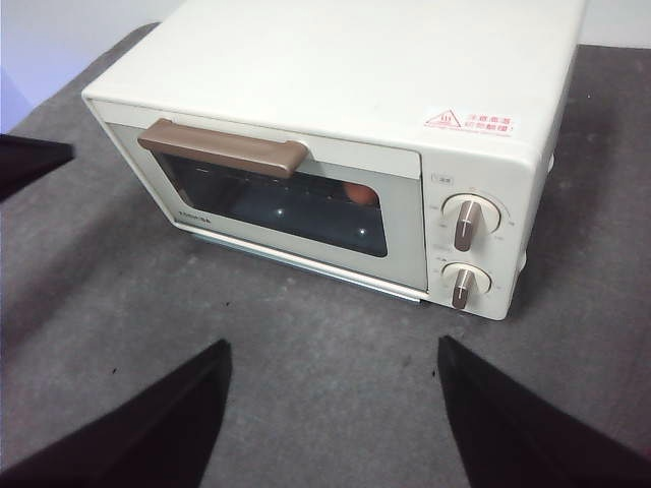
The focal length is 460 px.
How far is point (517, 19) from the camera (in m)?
0.332
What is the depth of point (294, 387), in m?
0.403
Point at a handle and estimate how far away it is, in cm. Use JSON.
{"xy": [270, 158], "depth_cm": 30.5}
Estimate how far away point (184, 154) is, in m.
0.336
